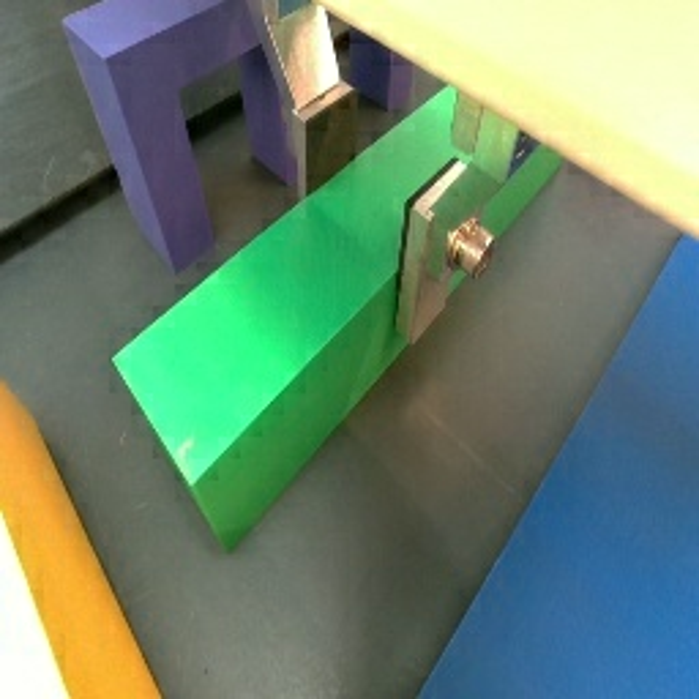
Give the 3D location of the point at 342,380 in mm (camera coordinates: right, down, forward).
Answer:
(0, 6, 127)

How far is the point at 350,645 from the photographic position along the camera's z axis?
0.362 feet

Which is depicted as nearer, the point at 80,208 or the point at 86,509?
the point at 86,509

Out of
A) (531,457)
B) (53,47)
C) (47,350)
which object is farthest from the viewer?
(53,47)

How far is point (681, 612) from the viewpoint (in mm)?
78

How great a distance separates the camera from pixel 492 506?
0.127m

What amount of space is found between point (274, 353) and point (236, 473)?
2.4cm

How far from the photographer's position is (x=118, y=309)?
168mm

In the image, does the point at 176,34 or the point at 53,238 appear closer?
the point at 176,34

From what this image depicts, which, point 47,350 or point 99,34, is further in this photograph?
point 47,350

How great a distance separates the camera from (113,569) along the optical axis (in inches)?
4.75

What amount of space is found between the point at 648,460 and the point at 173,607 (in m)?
0.120

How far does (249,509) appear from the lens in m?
0.119

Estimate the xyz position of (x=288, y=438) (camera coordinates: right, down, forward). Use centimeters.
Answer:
(-1.5, 1.8, 11.7)

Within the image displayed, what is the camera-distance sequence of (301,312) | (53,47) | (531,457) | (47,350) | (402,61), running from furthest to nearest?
(402,61), (53,47), (47,350), (531,457), (301,312)

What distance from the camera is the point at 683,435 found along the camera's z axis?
96mm

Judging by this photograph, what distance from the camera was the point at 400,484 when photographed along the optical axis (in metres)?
0.131

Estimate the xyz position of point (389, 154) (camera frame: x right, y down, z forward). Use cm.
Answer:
(1.6, -5.1, 14.7)

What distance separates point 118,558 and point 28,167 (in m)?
0.140

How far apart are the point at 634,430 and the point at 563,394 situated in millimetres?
50

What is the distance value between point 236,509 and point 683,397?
0.112 m

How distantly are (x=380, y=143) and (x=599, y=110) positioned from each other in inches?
4.31

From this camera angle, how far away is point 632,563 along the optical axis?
0.083m
